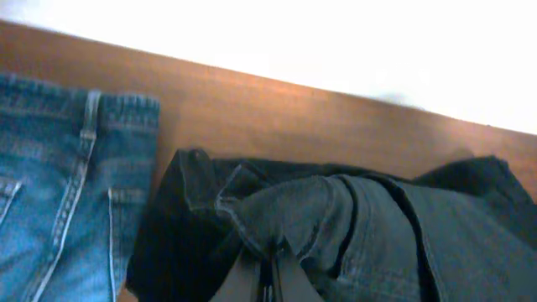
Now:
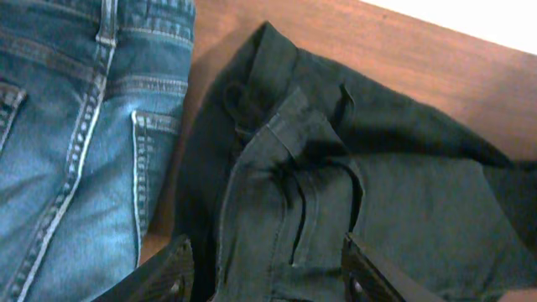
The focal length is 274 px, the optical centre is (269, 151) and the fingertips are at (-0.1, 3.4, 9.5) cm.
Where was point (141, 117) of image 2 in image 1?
[116, 192]
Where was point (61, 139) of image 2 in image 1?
[48, 218]
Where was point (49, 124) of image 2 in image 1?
[39, 206]
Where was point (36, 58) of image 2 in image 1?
[32, 155]
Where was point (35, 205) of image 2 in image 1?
[23, 276]
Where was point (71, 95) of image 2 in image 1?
[59, 181]
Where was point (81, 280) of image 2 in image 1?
out of view
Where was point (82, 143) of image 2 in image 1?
[66, 219]
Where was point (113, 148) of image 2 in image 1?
[92, 220]
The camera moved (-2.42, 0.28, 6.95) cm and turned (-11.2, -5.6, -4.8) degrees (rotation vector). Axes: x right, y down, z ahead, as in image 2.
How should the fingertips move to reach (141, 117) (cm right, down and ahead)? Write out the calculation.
Same point in image 1: (116, 192)
Lens distortion: small
With the camera's turn undone = (116, 192) rotated by (11.2, 5.6, 4.8) degrees = (150, 126)
Shift in x = 150 - 141 = 9 px, too small to triangulate
Depth ≈ 22.7 cm
Right of the camera = (x - centre x) × depth / focal length = (141 - 269) × 22.7 / 274 = -10.6 cm
Down from the camera = (y - centre y) × depth / focal length = (117 - 151) × 22.7 / 274 = -2.8 cm
Offset = (right, down, depth) - fingertips = (-10.6, -2.8, 22.7) - (-0.1, 3.4, 9.5) = (-10.5, -6.2, 13.2) cm
Between the fingers? no
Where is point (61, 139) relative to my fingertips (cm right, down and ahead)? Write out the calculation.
Same point in image 1: (48, 218)
Lens distortion: small
With the camera's turn undone = (48, 218) rotated by (11.2, 5.6, 4.8) degrees = (91, 145)
Shift in x = 91 - 61 = 30 px
Pixels from centre = 91 - 269 = -178 px
Depth = (focal length × move right - pixels from centre × move ahead) / shift = (274 × (-2.42) - (-178) × 6.95) / 30 = (-663.08 - (-1237.1)) / 30 = 574.02 / 30 = 19.1 cm
Right of the camera ≈ -14.7 cm
Down from the camera ≈ -0.9 cm
Offset = (right, down, depth) - fingertips = (-14.7, -0.9, 19.1) - (-0.1, 3.4, 9.5) = (-14.6, -4.3, 9.6) cm
Between the fingers? no
